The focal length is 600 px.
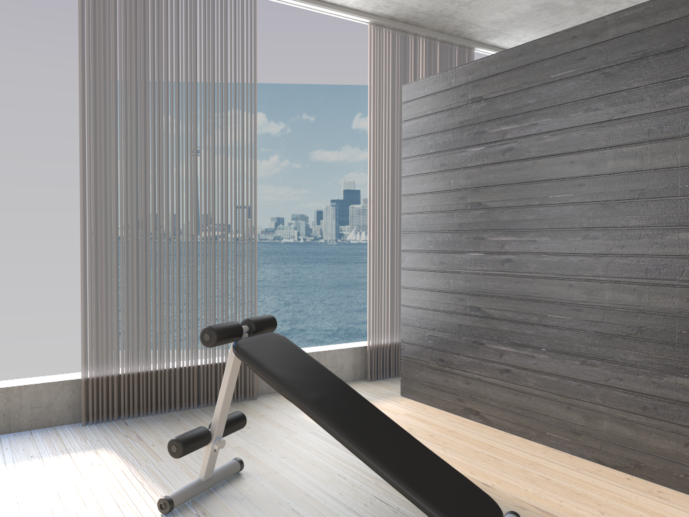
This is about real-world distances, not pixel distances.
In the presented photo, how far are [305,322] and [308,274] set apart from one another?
2.68 meters

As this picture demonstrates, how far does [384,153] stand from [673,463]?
2.88m

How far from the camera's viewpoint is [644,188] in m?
2.67

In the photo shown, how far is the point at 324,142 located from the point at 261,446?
101 ft

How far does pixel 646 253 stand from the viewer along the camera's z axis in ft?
8.77

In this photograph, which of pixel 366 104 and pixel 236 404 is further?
pixel 366 104

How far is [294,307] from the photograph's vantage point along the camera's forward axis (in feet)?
109

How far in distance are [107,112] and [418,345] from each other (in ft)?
7.93

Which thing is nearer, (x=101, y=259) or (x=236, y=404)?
(x=101, y=259)

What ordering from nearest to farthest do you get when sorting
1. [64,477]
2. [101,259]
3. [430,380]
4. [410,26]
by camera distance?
[64,477]
[101,259]
[430,380]
[410,26]

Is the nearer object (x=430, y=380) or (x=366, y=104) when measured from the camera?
(x=430, y=380)

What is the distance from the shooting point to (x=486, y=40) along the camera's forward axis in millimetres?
5022

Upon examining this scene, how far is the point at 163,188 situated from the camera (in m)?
3.69

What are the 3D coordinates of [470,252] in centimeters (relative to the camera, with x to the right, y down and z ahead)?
(76, -3, 358)

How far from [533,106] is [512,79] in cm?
23

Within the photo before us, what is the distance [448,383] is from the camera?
12.3ft

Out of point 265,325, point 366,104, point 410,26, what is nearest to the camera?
point 265,325

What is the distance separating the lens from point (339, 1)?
166 inches

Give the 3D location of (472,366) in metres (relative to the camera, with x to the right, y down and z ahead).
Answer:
(0.77, 0.65, 3.57)

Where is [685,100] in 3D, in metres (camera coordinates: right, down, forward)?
(1.44, -0.67, 2.52)

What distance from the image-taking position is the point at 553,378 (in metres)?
3.09

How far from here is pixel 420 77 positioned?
4.83 metres

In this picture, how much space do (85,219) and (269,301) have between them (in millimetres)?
29958
